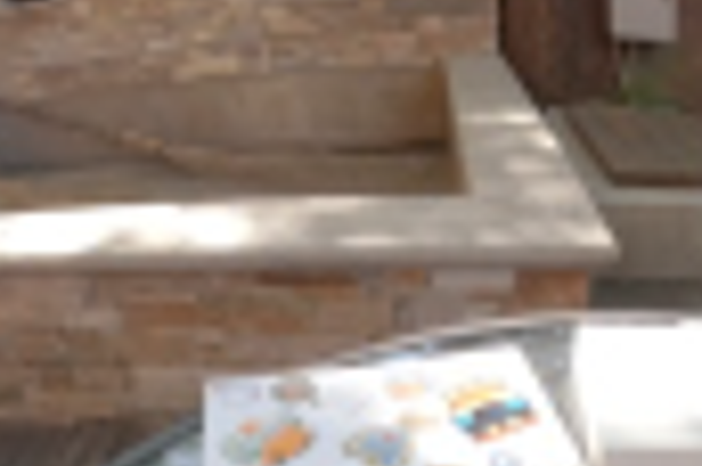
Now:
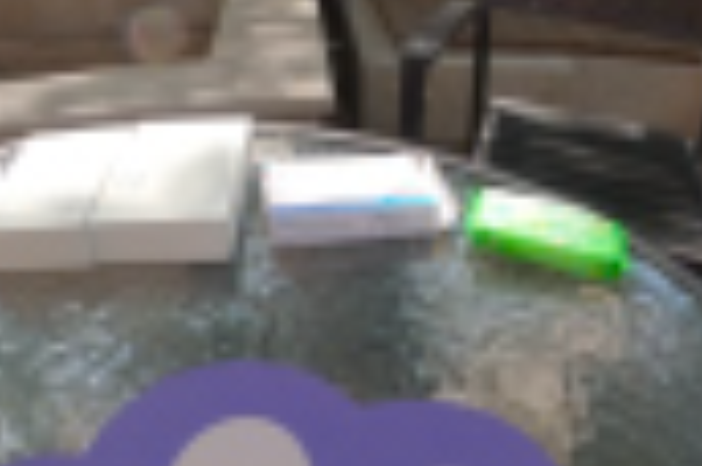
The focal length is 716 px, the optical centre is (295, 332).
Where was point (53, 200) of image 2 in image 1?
[683, 420]
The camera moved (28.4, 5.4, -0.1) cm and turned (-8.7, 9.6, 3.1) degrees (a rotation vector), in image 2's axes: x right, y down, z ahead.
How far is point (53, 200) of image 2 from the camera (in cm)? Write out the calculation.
Match in image 1: (683, 420)
Lens distortion: too large to triangulate
Depth by eye: about 38.6 cm
